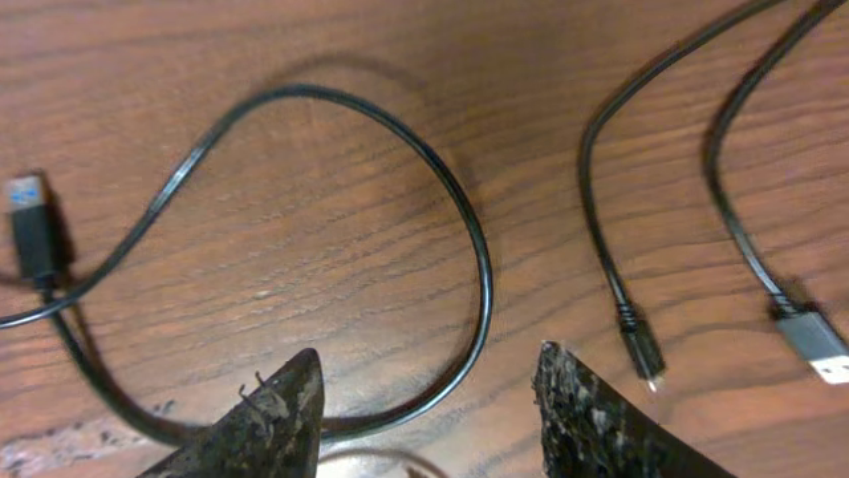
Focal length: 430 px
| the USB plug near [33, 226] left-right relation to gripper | Left |
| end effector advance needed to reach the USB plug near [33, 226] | 3.3 in |
